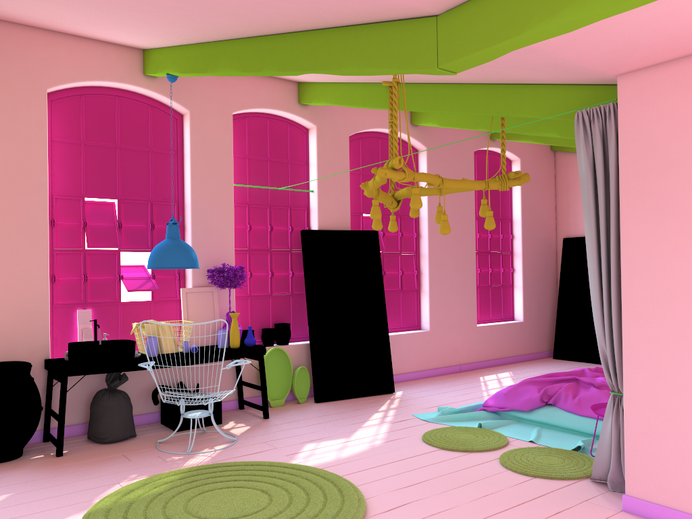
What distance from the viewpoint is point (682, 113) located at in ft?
12.2

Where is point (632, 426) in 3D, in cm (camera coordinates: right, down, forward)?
(190, 106, 398)

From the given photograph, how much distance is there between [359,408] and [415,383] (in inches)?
69.3

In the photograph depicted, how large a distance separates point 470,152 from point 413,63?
692 cm

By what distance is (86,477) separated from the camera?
4866 mm

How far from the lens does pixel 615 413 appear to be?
4199 mm

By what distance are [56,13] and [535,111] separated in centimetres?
399

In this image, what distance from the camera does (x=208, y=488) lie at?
441 cm

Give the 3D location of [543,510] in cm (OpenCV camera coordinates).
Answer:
(134, 165, 405)

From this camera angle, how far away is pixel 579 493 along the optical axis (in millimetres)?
4351

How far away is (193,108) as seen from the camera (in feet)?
22.9

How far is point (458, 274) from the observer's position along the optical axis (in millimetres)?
9628

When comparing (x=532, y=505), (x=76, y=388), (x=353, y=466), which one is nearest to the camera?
(x=532, y=505)

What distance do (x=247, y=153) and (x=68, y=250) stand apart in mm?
2467

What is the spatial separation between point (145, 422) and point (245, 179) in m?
3.14

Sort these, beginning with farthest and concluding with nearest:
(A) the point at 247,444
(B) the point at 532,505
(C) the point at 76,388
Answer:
(C) the point at 76,388
(A) the point at 247,444
(B) the point at 532,505

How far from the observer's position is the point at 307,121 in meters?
7.96

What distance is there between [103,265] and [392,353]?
4197 mm

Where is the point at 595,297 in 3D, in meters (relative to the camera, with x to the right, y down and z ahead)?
(1.78, 0.22, 4.28)

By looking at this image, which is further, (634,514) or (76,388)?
(76,388)

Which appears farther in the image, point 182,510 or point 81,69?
point 81,69

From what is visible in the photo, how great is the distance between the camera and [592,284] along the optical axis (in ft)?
14.1

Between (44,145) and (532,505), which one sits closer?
(532,505)
